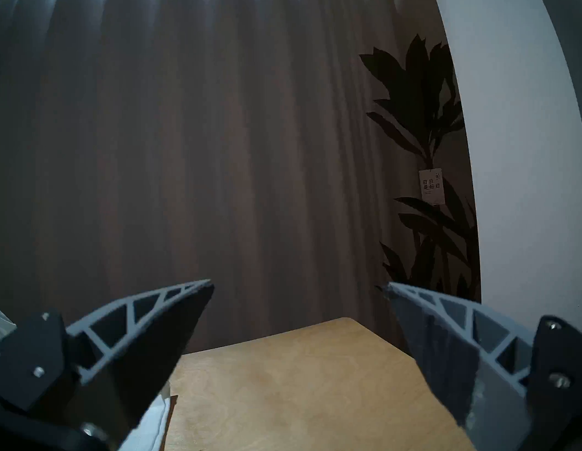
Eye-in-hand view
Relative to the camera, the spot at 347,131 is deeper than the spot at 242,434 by 81 cm.
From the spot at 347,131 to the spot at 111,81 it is 91 cm.
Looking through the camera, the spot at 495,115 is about 39 cm away.
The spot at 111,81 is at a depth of 83 cm.
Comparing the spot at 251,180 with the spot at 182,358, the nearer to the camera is the spot at 182,358.
